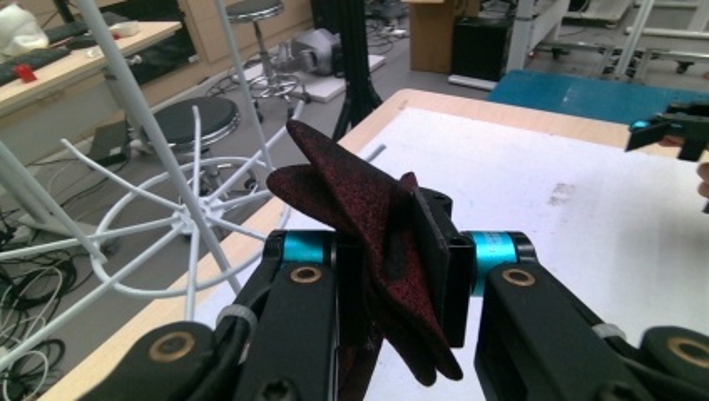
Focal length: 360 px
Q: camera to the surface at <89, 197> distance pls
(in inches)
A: 66.5
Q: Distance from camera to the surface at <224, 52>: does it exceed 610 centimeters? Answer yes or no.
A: No.
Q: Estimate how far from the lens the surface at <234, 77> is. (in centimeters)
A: 269.8
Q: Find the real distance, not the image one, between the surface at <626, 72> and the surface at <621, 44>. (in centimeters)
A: 59.8
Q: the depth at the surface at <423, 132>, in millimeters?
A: 614
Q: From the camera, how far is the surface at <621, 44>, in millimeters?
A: 2549
